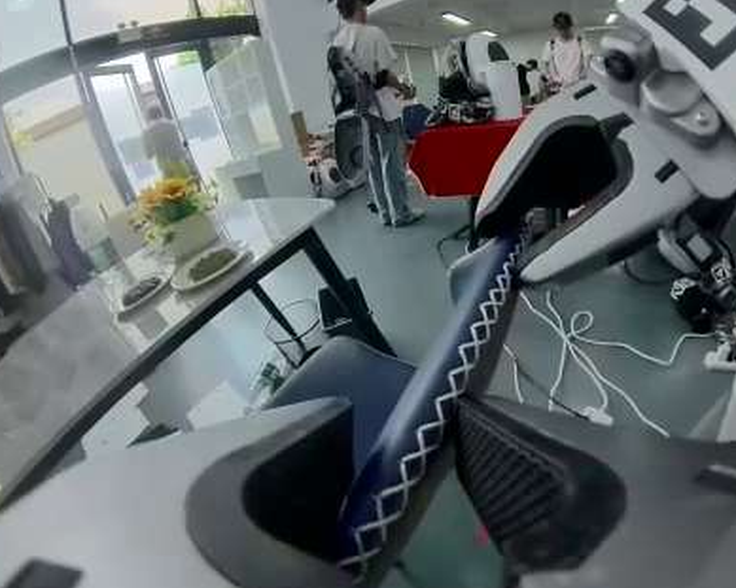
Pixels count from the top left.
What's the camera's distance to the spot at pixel column 248, row 214, in cm? Answer in a sentence.
The distance between the lens and the spot at pixel column 248, row 214 is 73 cm.
Give me the range from the camera to the spot at pixel column 434, row 216. (in cm) Answer in a sentence.
The camera sees the spot at pixel column 434, row 216 at a depth of 217 cm.
Please tell me the depth of the spot at pixel column 258, row 78 as seen from the camera. (in cm) Answer in a sentence.
The camera's distance to the spot at pixel column 258, row 78 comes out to 238 cm.
At what distance from the camera does the spot at pixel column 405, row 329 appear, in cm? Answer in a sentence.
The range from the camera to the spot at pixel column 405, row 329 is 132 cm.
Any idea how far the spot at pixel column 617, row 273 is from the spot at pixel column 258, row 78, in cm? Answer in a sentence.
The segment joining the spot at pixel column 617, row 273 and the spot at pixel column 258, row 78 has a length of 346 cm.
What margin of depth does the spot at pixel column 426, row 17 have over the spot at pixel column 617, row 273, in cm? Answer in a sentence.
The front-to-back separation from the spot at pixel column 617, row 273 back to the spot at pixel column 426, row 17 is 271 cm.
